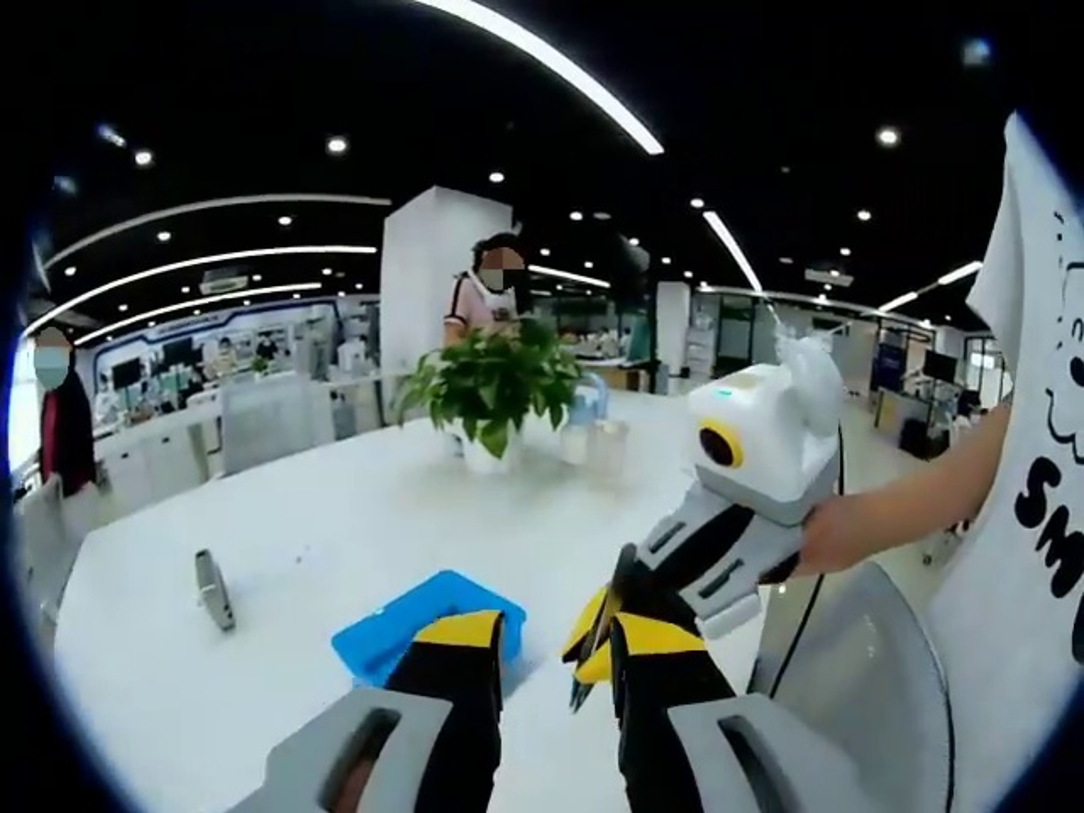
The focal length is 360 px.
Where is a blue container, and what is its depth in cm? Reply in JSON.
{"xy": [370, 644], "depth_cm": 28.5}
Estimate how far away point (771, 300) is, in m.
5.001
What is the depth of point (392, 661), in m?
0.292
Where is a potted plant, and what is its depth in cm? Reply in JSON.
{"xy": [480, 385], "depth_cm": 63.8}
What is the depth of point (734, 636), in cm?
33.5
